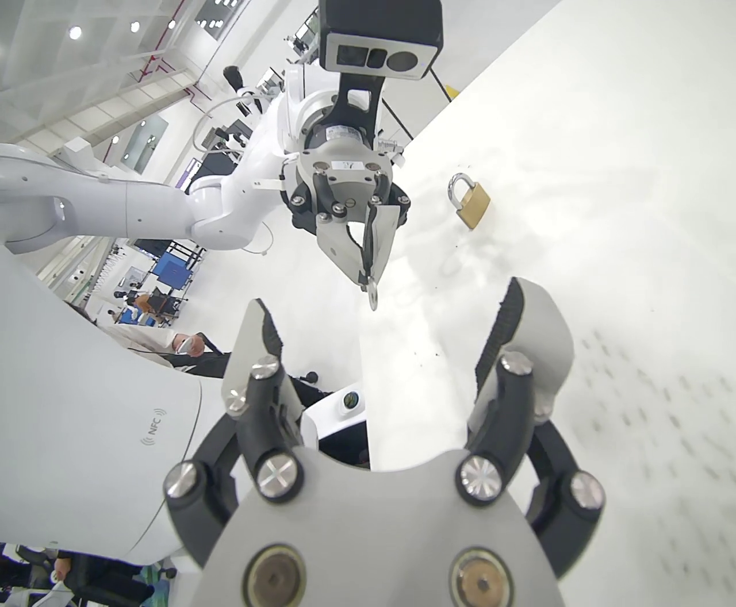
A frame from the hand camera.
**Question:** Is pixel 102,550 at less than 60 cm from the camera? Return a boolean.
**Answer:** true

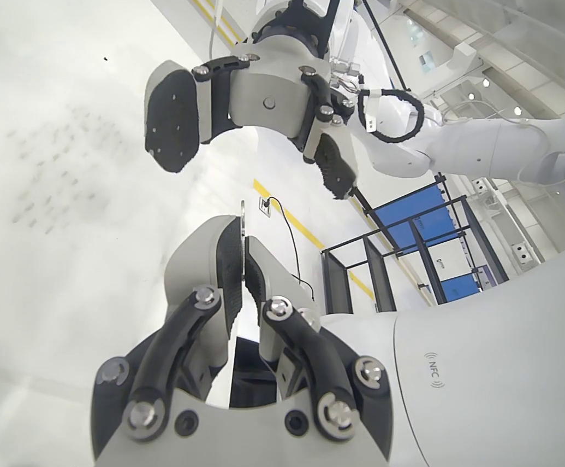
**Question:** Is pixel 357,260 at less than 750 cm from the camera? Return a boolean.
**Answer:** true

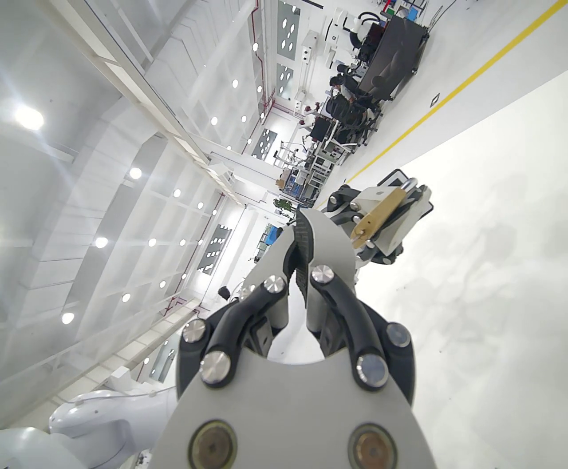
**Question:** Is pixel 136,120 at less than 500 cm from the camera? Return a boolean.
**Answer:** true

